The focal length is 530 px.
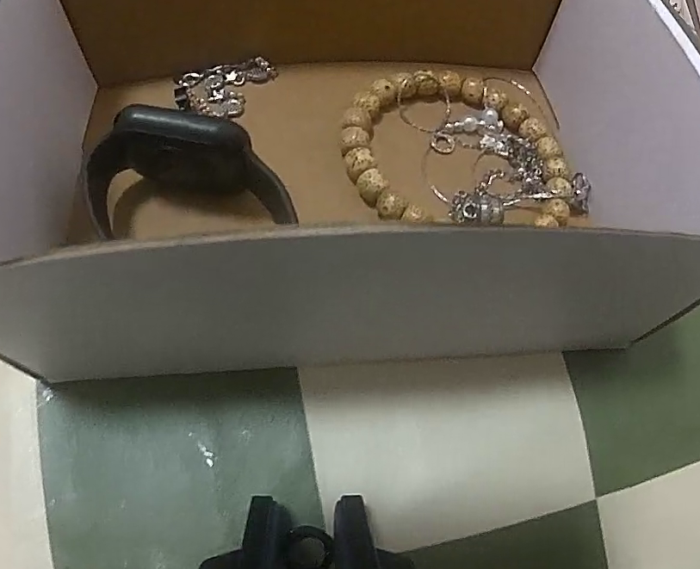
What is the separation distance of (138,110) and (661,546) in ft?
0.638

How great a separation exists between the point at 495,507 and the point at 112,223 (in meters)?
0.140

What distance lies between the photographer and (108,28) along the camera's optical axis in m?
0.155

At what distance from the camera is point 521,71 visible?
19.4 cm

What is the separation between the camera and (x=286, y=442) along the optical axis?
13.1 cm

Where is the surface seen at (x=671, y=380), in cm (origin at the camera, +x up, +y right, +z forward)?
(-2.6, 10.5, 14.6)

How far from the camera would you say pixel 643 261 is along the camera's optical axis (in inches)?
3.60

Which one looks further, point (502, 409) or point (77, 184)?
point (77, 184)

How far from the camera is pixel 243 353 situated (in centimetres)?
12.4

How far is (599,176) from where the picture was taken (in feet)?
0.524

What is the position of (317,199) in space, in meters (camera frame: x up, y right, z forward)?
(0.026, -0.010, 0.160)

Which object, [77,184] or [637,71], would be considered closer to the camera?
[637,71]

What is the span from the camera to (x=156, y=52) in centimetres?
16.9

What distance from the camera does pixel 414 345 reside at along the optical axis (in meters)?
0.129

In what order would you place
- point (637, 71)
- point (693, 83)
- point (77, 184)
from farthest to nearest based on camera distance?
point (77, 184)
point (637, 71)
point (693, 83)

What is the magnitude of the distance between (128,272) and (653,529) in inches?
6.05

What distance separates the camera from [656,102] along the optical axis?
4.91 inches

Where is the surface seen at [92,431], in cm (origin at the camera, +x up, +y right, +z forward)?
(-3.9, -7.0, 12.8)

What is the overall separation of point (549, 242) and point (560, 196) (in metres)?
0.090

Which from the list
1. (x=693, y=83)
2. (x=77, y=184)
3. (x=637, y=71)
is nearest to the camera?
(x=693, y=83)

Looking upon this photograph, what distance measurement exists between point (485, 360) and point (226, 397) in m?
0.072

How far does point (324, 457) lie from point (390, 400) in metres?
0.023

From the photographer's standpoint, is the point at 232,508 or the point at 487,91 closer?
the point at 232,508
